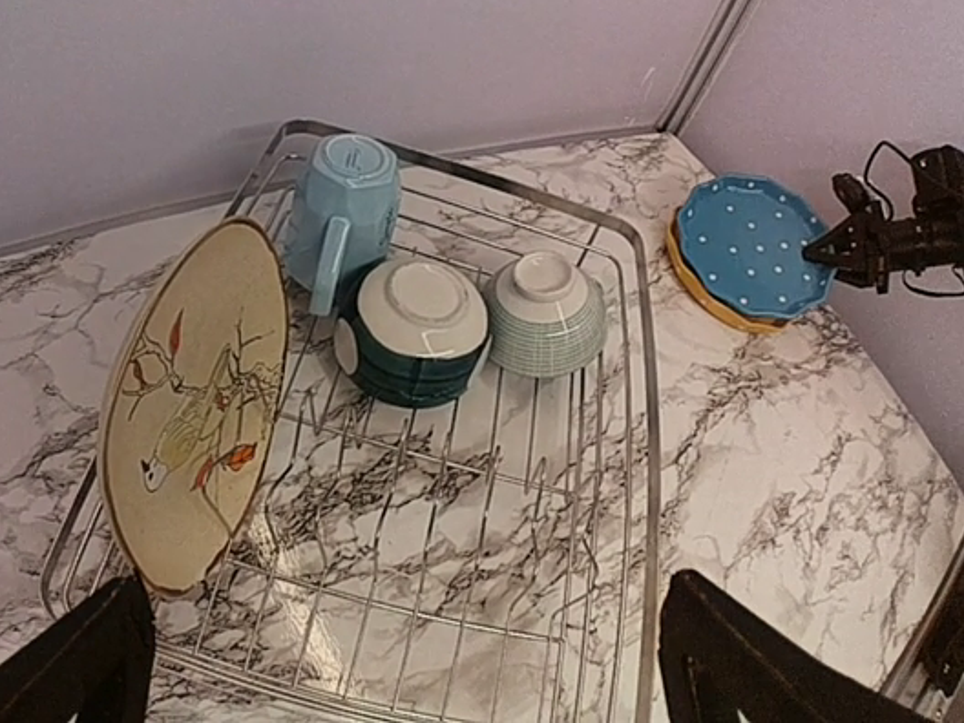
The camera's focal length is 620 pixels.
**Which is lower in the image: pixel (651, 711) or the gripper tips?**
Pixel (651, 711).

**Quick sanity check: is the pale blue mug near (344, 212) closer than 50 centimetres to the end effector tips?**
Yep.

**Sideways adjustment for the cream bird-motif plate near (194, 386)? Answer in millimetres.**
Left by 108 millimetres.

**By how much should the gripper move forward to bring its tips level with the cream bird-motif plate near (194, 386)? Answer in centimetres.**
About 19.8 centimetres.

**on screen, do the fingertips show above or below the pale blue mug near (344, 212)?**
Below.

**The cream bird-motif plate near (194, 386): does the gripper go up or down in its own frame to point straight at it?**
Down.

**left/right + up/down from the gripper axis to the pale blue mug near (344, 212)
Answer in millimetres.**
Left by 39 millimetres and down by 34 millimetres.

